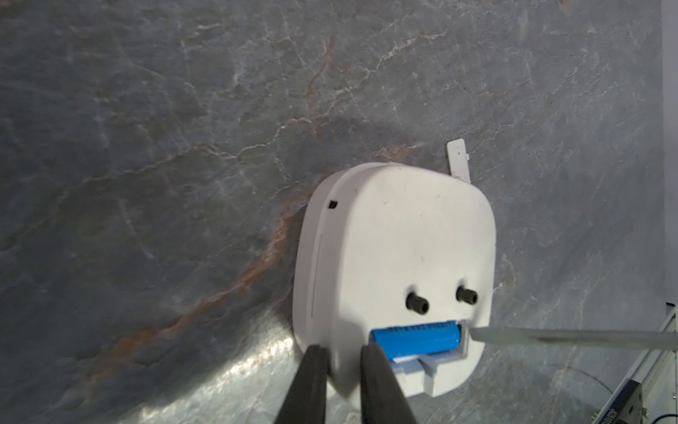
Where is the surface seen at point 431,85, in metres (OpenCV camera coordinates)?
(0.056, -0.071, 0.163)

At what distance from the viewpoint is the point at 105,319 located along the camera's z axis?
0.306 feet

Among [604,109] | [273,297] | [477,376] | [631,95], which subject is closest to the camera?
[273,297]

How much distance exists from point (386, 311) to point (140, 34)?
12.5 cm

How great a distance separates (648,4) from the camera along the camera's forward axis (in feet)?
1.164

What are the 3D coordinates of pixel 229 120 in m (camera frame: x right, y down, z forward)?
(-0.044, -0.034, 0.109)

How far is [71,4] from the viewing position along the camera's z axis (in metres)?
0.084

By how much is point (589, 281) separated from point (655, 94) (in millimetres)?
304

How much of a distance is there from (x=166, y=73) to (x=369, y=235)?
91 mm

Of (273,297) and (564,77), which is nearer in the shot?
(273,297)

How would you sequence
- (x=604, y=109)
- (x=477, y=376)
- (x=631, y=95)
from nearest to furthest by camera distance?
1. (x=477, y=376)
2. (x=604, y=109)
3. (x=631, y=95)

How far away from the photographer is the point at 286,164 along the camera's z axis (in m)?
0.121

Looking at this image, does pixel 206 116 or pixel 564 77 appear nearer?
pixel 206 116

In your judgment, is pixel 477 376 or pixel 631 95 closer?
pixel 477 376

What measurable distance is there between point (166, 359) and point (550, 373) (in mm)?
305

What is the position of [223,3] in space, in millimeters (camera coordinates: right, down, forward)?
(-45, -77, 106)

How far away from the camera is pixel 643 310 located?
385mm

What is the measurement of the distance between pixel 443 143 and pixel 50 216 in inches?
7.12

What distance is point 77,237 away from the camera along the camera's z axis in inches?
3.48

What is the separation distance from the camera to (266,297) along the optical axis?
0.120 meters

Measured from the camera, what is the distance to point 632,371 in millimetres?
370

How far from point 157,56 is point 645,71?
1.796 feet

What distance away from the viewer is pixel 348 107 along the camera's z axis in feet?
0.444
